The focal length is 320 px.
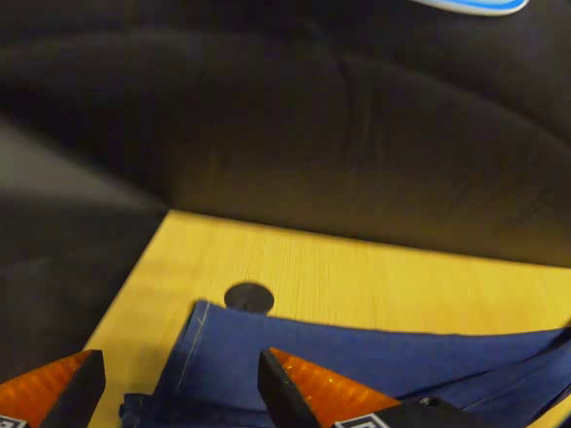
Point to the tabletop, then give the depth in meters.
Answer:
(343,268), 0.425 meters

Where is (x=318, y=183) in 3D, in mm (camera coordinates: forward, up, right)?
(336, 36, 36)

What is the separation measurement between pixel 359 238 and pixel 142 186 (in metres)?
0.300

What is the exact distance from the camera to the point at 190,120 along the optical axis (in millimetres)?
270

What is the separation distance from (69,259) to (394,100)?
0.489 metres

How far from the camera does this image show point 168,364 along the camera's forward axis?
0.842ft

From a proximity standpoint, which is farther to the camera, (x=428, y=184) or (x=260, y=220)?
(x=260, y=220)

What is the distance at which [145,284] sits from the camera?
34.6 centimetres

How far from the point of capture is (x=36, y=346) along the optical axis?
1.199ft

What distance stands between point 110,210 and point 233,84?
283 mm

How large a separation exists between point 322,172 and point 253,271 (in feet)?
0.560

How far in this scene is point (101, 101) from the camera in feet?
0.803

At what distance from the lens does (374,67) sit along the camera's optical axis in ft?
0.701

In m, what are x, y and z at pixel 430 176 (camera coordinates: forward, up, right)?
(0.304, 0.042, 0.154)

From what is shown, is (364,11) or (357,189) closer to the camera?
(364,11)

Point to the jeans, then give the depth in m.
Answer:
[343,356], 0.302 m

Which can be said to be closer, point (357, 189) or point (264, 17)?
point (264, 17)

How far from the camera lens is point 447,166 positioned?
28.9cm

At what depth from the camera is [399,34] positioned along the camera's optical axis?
0.612 ft
